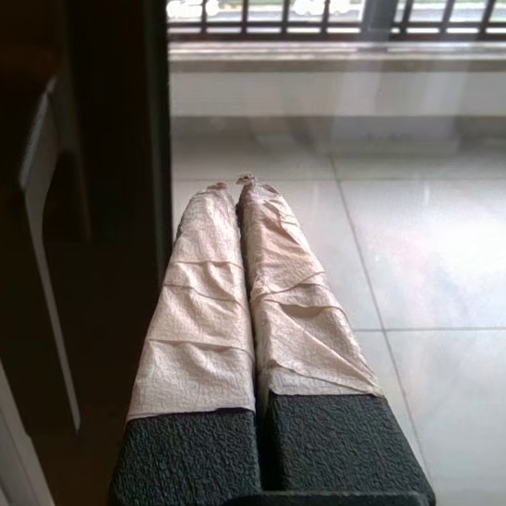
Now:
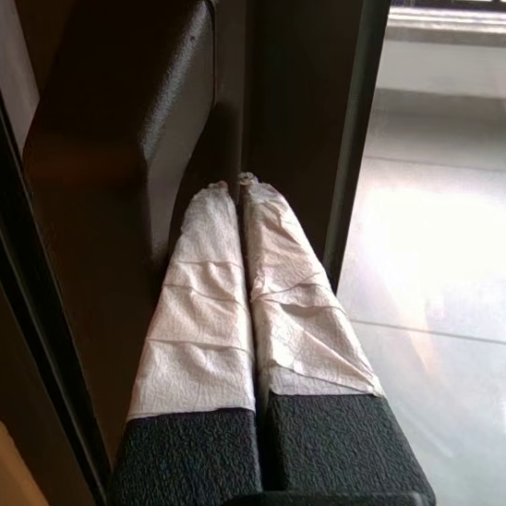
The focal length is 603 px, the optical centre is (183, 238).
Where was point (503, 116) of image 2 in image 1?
[305, 131]
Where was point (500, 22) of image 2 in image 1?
[291, 49]
